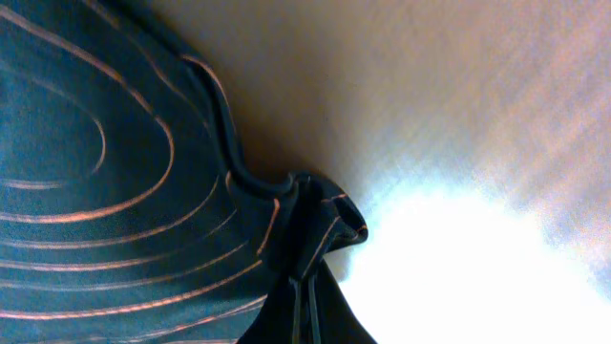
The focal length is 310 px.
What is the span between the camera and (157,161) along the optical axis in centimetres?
9.0

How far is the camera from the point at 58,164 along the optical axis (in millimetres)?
88

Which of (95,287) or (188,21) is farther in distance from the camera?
(95,287)

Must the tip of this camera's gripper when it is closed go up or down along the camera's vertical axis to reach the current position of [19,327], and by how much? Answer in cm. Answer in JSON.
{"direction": "down", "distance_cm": 1.8}

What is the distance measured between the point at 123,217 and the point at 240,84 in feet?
0.178

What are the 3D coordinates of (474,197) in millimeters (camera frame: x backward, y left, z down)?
(-91, -51, 8)

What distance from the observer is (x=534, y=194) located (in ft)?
0.299

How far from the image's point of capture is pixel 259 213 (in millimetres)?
92

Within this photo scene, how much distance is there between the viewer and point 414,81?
0.083 meters

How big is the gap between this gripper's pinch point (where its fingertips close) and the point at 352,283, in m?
0.017

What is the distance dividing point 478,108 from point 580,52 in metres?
0.029

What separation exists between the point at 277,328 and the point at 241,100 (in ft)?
0.185

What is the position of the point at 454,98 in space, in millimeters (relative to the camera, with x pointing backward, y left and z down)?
(-84, -42, -20)

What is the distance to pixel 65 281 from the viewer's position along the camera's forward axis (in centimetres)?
10.0

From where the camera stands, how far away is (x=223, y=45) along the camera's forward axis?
0.081 metres

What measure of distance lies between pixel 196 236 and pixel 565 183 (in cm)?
11.2

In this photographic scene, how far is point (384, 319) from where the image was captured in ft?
0.337

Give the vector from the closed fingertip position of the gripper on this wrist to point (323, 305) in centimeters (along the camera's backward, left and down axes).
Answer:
(2.7, -0.5, -0.5)

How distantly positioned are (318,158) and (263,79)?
0.086 ft

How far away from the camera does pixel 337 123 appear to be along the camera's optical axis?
0.086 m

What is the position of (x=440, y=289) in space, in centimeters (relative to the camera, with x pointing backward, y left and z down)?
(-9.9, -4.5, 3.8)

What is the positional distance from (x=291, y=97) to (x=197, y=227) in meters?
0.049

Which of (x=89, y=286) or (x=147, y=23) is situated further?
(x=89, y=286)

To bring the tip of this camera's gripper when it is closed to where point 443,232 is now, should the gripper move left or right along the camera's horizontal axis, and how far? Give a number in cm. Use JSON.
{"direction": "right", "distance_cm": 4.3}
